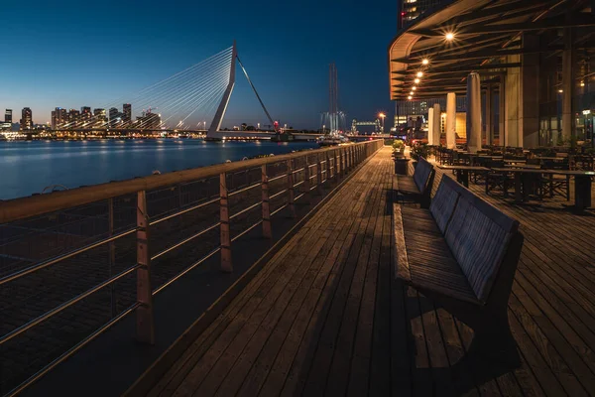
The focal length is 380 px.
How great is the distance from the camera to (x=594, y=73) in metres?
15.2

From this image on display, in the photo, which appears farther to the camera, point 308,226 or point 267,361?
point 308,226

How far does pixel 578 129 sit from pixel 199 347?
59.7 ft

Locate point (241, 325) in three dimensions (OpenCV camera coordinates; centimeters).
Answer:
(-36, 82, 248)

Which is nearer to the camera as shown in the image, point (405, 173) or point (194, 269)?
point (194, 269)

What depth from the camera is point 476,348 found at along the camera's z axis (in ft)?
6.76

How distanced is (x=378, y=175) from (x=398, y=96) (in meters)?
18.4

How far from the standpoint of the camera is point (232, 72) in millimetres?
46969

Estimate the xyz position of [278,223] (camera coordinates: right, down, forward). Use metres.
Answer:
(-0.25, 0.32, 4.83)

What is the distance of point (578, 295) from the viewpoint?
113 inches

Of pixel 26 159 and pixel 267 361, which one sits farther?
pixel 26 159

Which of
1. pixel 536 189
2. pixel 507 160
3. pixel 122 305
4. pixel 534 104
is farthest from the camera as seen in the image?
pixel 534 104

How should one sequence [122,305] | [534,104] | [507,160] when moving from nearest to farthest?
[122,305]
[507,160]
[534,104]

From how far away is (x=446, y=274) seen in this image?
2318mm

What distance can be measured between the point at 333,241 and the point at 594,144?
1446 cm

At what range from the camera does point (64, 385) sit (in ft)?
5.55

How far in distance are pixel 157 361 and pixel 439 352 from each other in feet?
5.00

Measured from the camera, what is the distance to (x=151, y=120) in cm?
6444

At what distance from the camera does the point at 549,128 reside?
56.3ft

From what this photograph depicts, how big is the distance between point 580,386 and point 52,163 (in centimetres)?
6686

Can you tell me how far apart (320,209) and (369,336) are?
419 centimetres

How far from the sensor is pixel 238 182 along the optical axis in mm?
21484

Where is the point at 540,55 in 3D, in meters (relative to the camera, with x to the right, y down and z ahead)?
(11.46, -6.74, 17.91)
